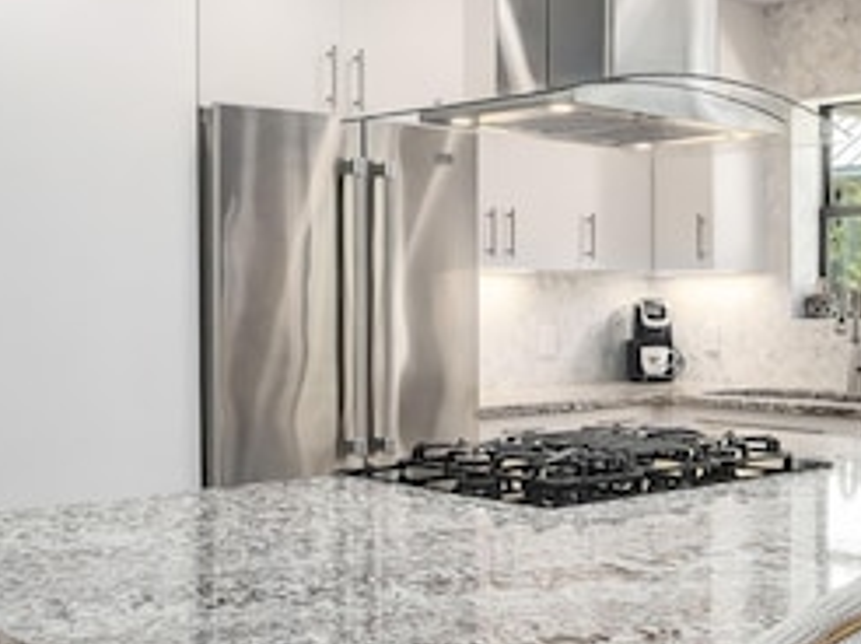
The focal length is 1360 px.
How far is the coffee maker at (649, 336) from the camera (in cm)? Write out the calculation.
Edge pixels: (653, 298), (653, 384)
True size ≈ 33.3 cm
Size in pixels = 384 - 298 = 86 px
Distance = focal length · true size / size in pixels = 1360 · 33.3 / 86 = 526.6 cm
